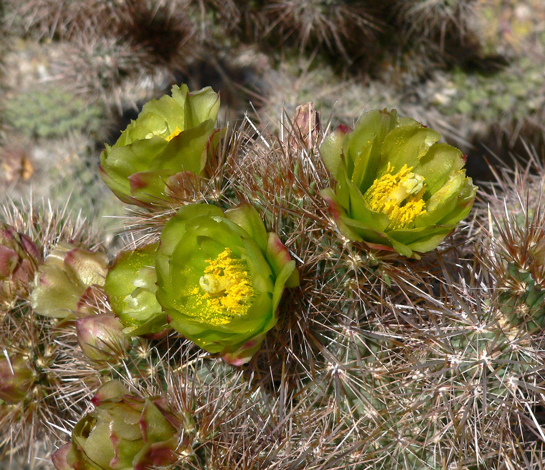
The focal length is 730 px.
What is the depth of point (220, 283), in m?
0.232
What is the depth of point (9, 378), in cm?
28.5
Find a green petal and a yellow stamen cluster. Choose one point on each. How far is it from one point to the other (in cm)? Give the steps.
Green petal: at (369, 144), depth ≈ 23.7 cm
Yellow stamen cluster: at (224, 289), depth ≈ 23.4 cm
Gap across the image ≈ 6.6 cm
Depth gap = 23.7 − 23.4 = 0.3 cm
Straight-line distance = √(gap across the image² + depth gap²) = √(6.6² + 0.3²) = 6.6 cm
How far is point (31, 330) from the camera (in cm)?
29.6
